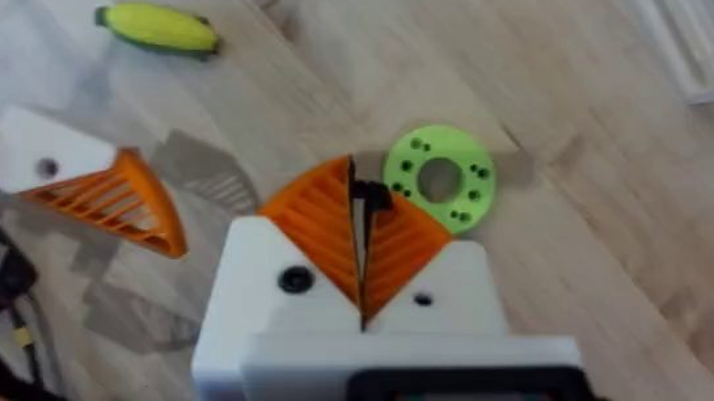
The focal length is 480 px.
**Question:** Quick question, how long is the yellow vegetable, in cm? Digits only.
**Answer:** 9.6

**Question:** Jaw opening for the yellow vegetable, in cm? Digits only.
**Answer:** 3.6

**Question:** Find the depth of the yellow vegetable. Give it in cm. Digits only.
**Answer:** 36.8

